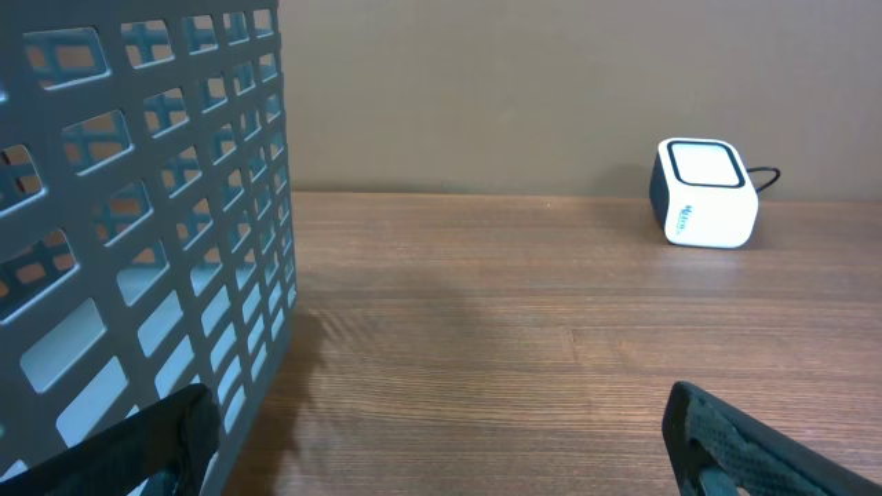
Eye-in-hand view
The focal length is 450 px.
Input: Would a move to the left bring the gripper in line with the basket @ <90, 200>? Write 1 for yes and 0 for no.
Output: 1
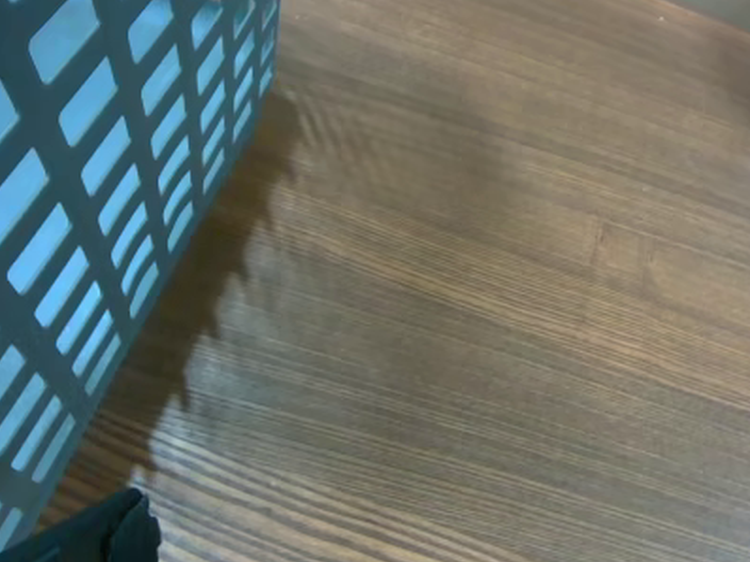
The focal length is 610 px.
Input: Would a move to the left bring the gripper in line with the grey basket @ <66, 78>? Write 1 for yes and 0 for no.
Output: 1
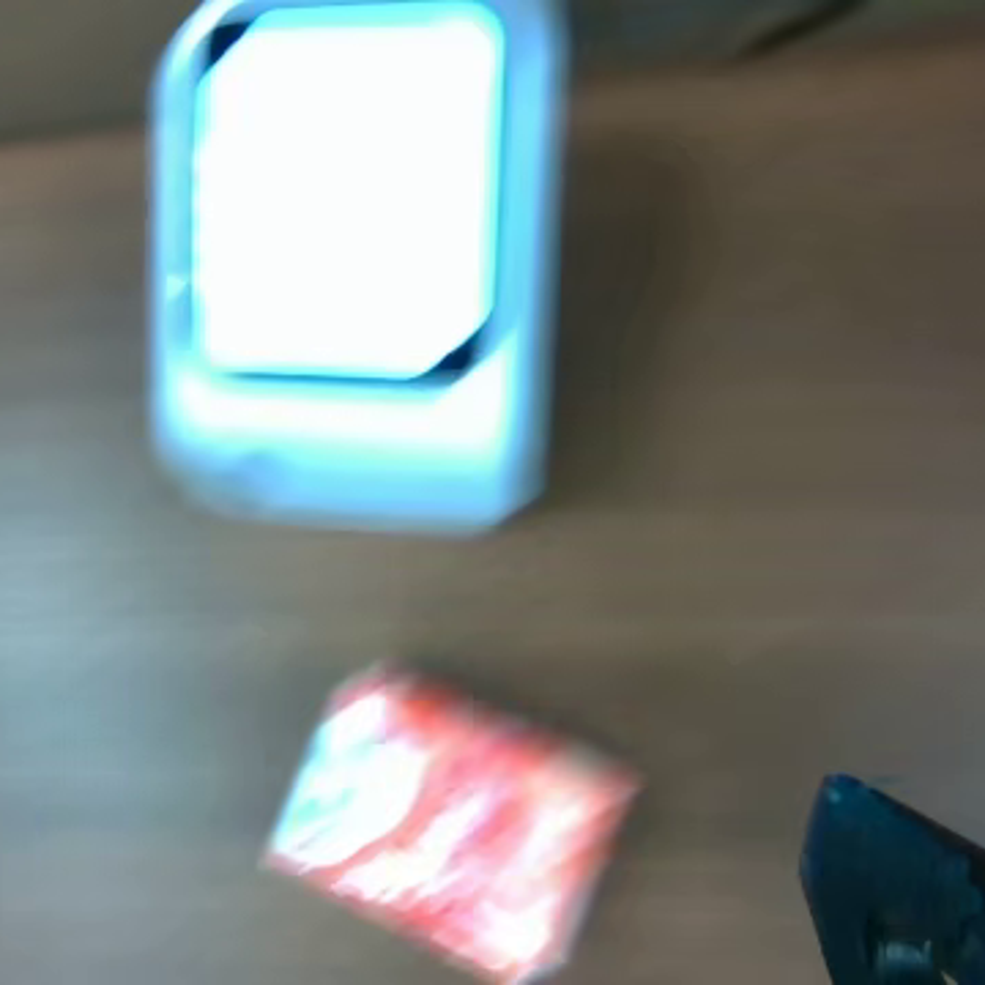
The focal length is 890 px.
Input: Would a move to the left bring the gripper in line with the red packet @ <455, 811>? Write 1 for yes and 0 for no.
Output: 0
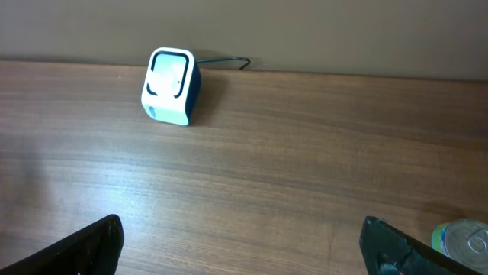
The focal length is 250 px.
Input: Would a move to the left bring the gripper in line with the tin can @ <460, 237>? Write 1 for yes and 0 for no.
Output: 0
